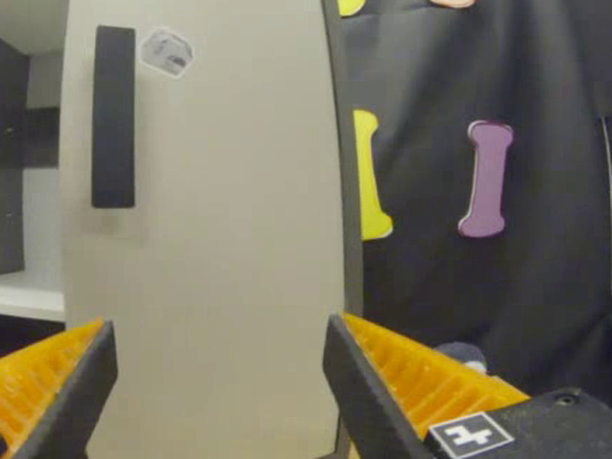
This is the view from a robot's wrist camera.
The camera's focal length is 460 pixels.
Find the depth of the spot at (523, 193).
Approx. 995 millimetres
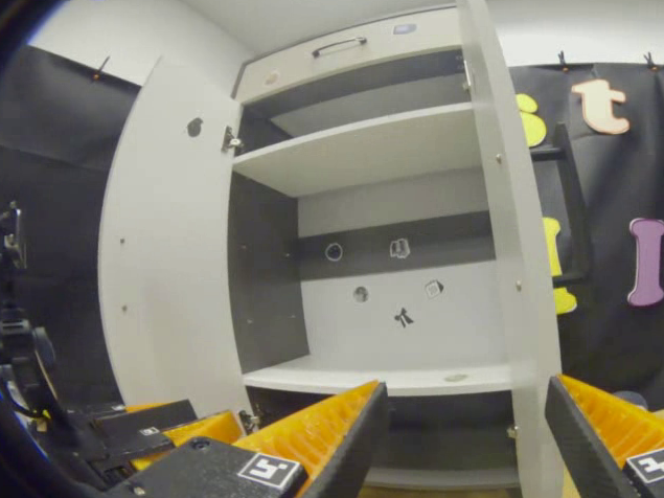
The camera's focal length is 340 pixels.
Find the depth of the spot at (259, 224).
Approx. 737 millimetres
